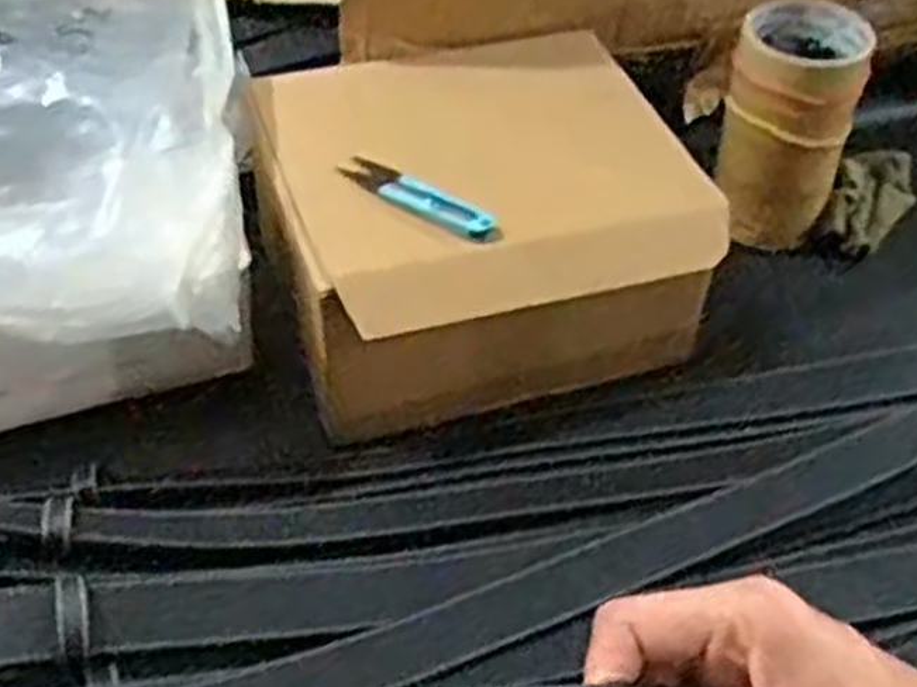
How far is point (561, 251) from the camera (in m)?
0.63
